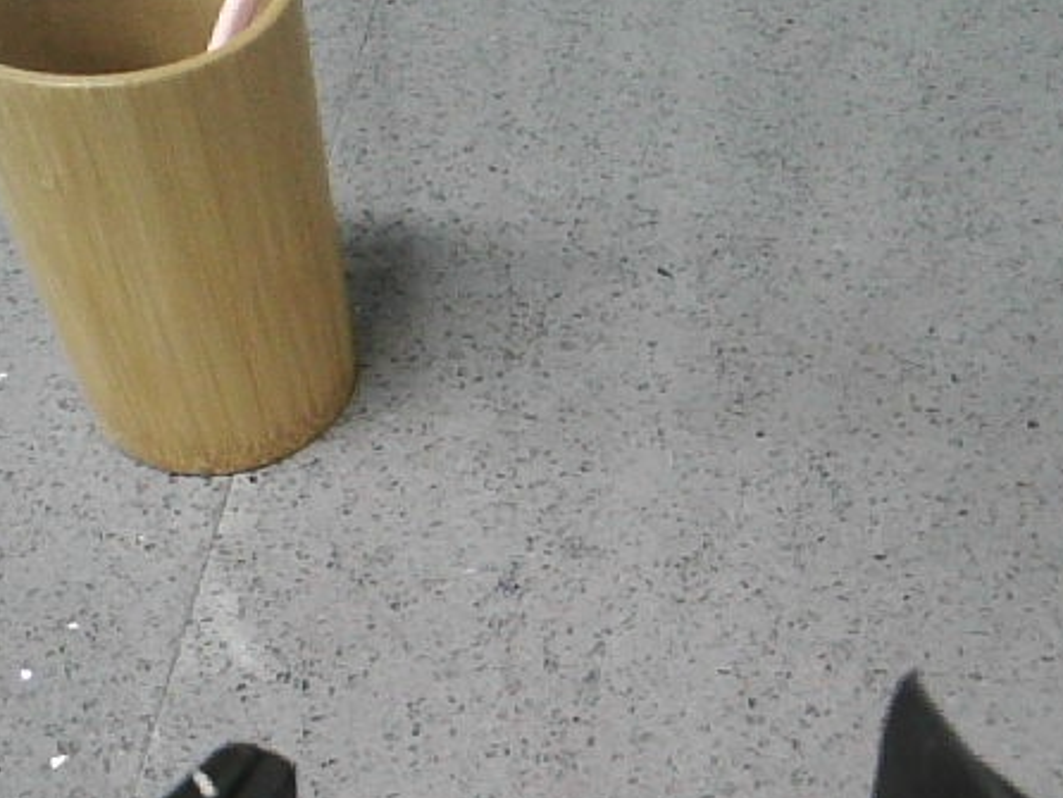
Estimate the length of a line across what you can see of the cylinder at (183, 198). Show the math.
Real span ≈ 7.4 cm
Endpoints: (11, 225), (326, 176)
Span in pixels = √((326 - 11)² + (225 - 176)²) = 319 px
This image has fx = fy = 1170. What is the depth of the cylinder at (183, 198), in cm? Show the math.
Depth = focal length · real span / span in pixels = 1170 · 7.4 / 319 = 27.1 cm
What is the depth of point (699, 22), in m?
0.487
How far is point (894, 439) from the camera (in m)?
0.355
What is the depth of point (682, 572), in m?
0.325
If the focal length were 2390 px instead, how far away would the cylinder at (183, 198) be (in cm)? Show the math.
Depth = focal length · real span / span in pixels = 2390 · 7.4 / 319 = 55.4 cm
